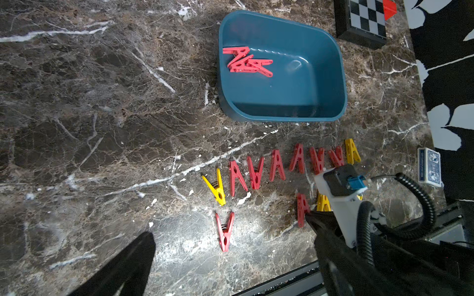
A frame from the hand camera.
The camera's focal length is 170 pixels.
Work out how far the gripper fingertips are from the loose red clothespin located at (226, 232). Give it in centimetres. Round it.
I estimate 19 centimetres.

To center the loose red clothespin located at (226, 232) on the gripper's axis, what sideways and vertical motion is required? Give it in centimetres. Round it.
It's 1 centimetre to the left and 15 centimetres down.

